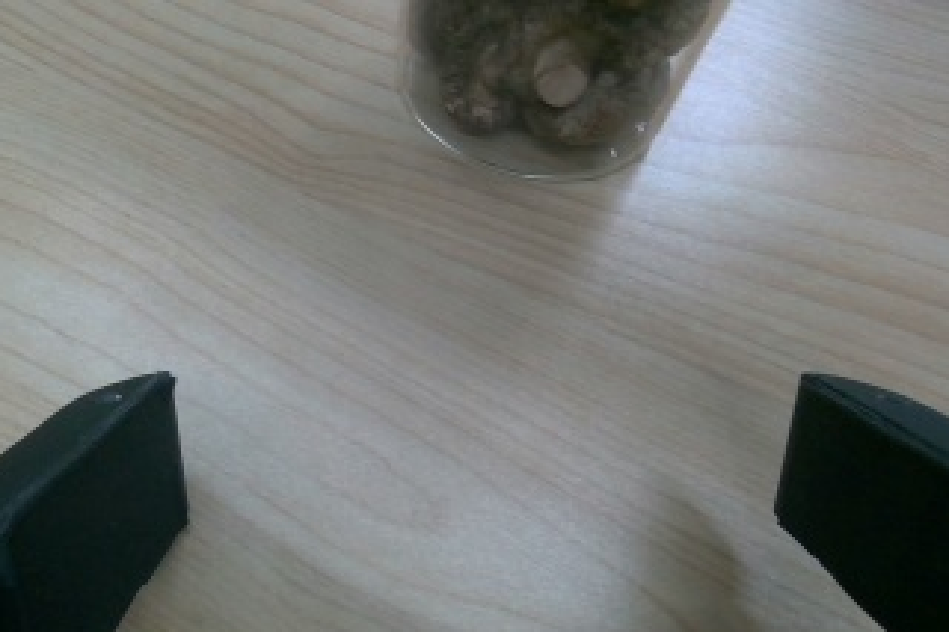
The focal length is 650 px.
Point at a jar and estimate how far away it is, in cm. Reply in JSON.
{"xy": [544, 81], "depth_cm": 12.2}
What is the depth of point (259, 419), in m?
0.106
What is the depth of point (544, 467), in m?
0.107
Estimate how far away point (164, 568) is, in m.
0.093
